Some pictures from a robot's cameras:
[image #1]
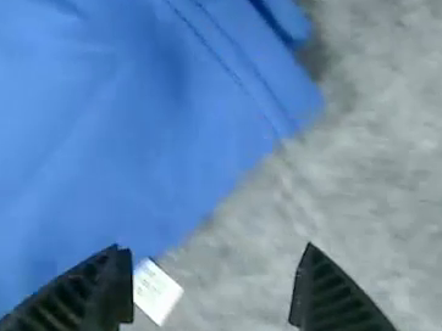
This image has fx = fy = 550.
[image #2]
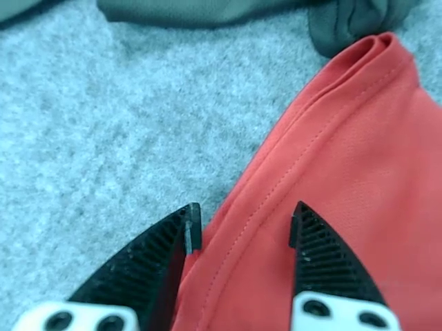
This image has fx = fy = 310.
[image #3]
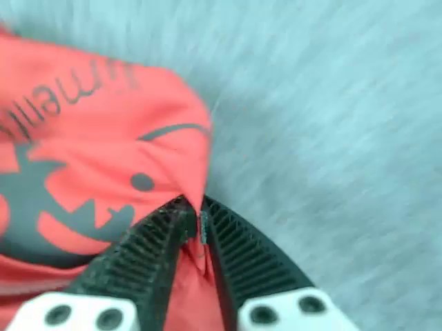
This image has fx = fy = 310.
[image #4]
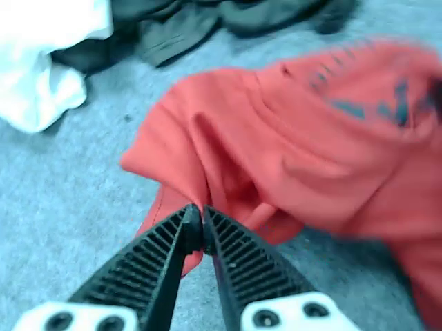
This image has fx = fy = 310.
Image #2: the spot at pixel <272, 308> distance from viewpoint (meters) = 0.14
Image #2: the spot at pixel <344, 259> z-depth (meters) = 0.10
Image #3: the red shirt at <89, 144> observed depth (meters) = 0.15
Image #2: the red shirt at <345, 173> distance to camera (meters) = 0.14
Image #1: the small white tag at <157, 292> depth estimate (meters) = 0.20
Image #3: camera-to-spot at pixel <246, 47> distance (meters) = 0.18
